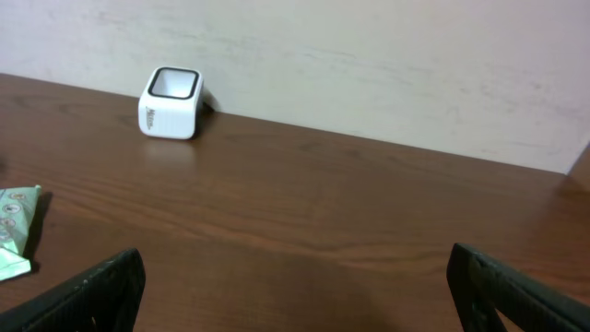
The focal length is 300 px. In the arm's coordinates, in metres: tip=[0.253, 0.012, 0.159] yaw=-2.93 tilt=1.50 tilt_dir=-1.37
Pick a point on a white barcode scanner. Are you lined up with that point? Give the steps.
White barcode scanner: pixel (171, 100)
Going straight down, the gripper lands: below the picture
Error right in the picture ≈ -0.179 m
Error up in the picture ≈ 0.380 m
Picture right, in the arm's axes = (cos(yaw), sin(yaw)) = (cos(-2.93), sin(-2.93)) = (-0.978, -0.210)
Picture up, in the arm's axes = (-sin(yaw), cos(yaw)) = (0.210, -0.978)
Move = error right * picture right + error up * picture up = -0.179 * (-0.978, -0.210) + 0.380 * (0.210, -0.978) = (0.255, -0.334) m
New position = tip + move = (0.253, 0.012) + (0.255, -0.334) = (0.508, -0.322) m
Length of the move = sqrt(0.255^2 + (-0.334)^2) = 0.420 m
Lined up (within 0.02 m)? 0.420 >= 0.02, so no
